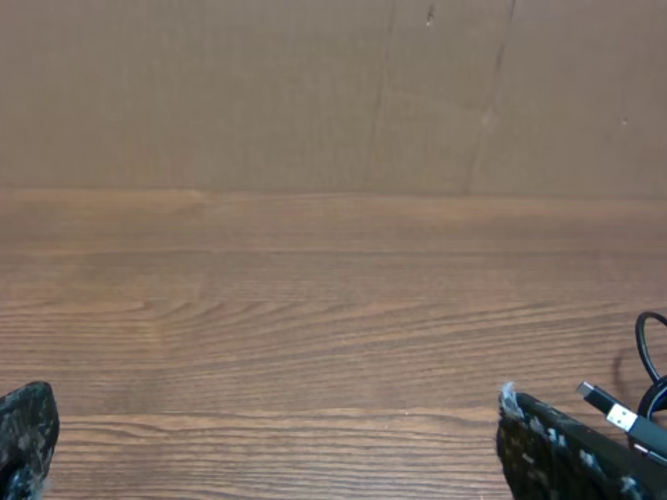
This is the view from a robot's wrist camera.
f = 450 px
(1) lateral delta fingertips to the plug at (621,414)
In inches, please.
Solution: right: 8.1 in
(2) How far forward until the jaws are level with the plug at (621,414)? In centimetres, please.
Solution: 12.9 cm
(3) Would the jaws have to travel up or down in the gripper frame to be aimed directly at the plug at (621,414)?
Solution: down
